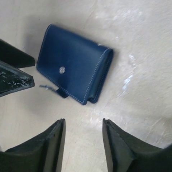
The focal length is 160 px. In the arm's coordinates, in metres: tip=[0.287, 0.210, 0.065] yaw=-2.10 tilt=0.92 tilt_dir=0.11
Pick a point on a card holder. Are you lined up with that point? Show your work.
Card holder: pixel (74, 73)
Going straight down, the gripper lands at: (111, 105)
Gap right in the image: about -0.045 m
Gap up in the image: about 0.039 m
Image right, in the arm's axes = (cos(yaw), sin(yaw)) = (cos(-2.10), sin(-2.10)) = (-0.505, -0.863)
Image up, in the arm's axes = (-sin(yaw), cos(yaw)) = (0.863, -0.505)
Move = gap right * image right + gap up * image up = -0.045 * (-0.505, -0.863) + 0.039 * (0.863, -0.505) = (0.056, 0.019) m
New position = tip + move = (0.287, 0.210) + (0.056, 0.019) = (0.343, 0.229) m
Distance to move = sqrt(0.056^2 + 0.019^2) = 0.059 m
Lined up (within 0.02 m)? 0.059 >= 0.02, so no
